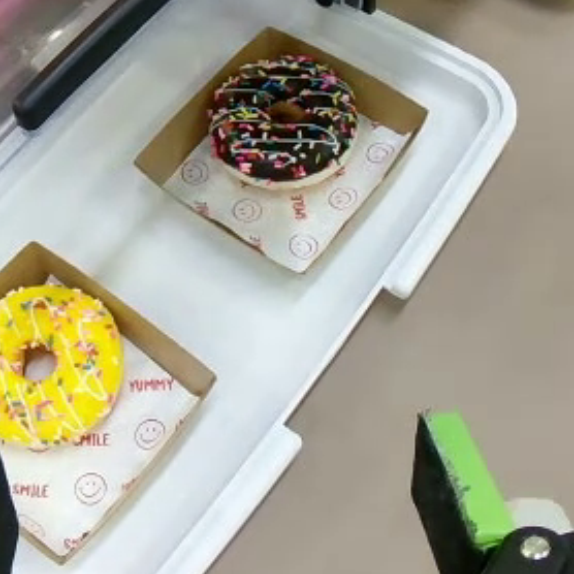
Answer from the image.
<question>What's the minimum gripper opening that fits around the sprinkled chocolate donut at (283, 122)?
1) 0.057 metres
2) 0.091 metres</question>
<answer>2) 0.091 metres</answer>
<question>Let me check the distance from the sprinkled chocolate donut at (283, 122) to the yellow donut at (62, 321).
1) 0.178 metres
2) 0.258 metres</question>
<answer>1) 0.178 metres</answer>
